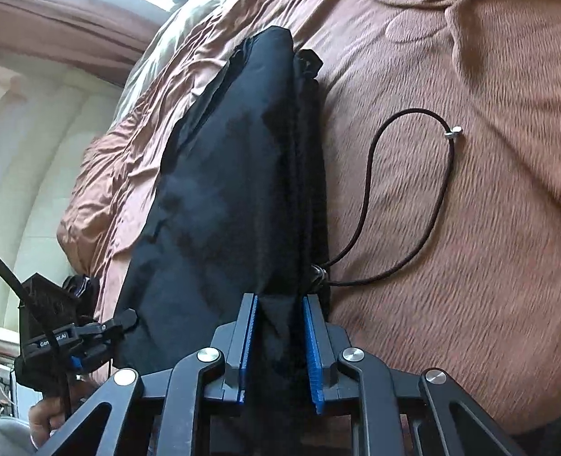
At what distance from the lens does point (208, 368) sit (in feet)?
0.24

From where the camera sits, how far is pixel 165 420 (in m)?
0.05

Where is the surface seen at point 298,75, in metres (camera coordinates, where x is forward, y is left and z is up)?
(0.188, -0.013, 0.112)

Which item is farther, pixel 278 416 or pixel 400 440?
pixel 278 416

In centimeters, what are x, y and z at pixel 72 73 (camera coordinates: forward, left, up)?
(129.4, 137.9, 103.4)

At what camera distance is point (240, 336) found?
9.0 cm

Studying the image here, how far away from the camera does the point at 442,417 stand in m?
0.05

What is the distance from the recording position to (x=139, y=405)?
5.9 centimetres

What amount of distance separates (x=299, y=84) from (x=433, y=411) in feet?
0.66

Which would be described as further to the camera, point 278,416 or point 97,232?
point 97,232

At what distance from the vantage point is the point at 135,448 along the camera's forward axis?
0.05 meters

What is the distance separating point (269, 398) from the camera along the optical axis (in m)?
0.11

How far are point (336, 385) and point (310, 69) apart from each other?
0.21m

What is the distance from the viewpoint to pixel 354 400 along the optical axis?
0.07 meters

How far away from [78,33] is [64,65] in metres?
0.30

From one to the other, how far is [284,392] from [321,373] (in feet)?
0.17

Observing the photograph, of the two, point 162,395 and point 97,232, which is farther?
point 97,232
